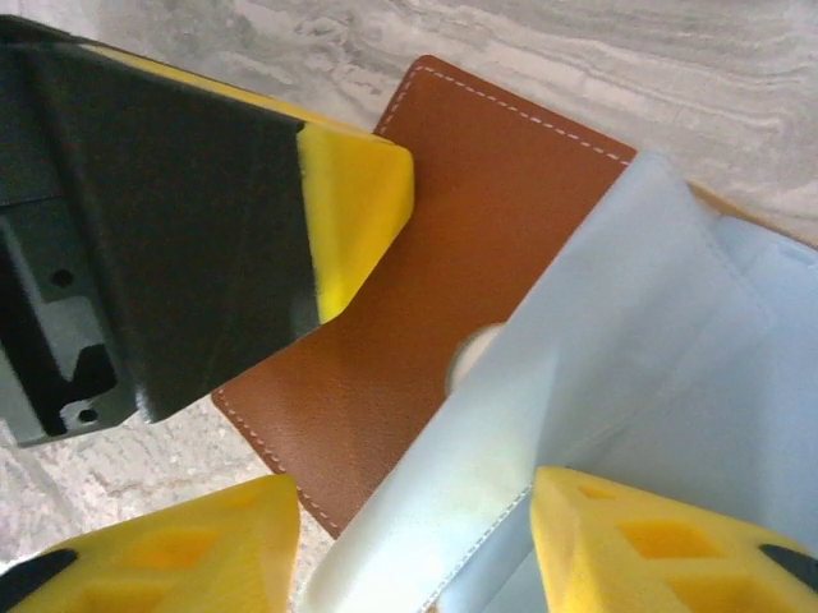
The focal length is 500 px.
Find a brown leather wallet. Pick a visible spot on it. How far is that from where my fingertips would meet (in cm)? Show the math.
Where the fingertips would meet: at (416, 495), depth ≈ 9.3 cm
Brown leather wallet: at (509, 175), depth ≈ 11.0 cm
Ahead = object depth - fingertip depth = 11.0 - 9.3 = 1.7 cm
Right of the fingertips ≈ 2.1 cm
Down from the fingertips ≈ -6.4 cm
Distance = √(ahead² + right² + down²) = √(1.7² + 2.1² + (-6.4)²) = 6.9 cm
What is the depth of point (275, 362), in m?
0.14
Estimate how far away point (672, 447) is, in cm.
9.1
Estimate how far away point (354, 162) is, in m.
0.09
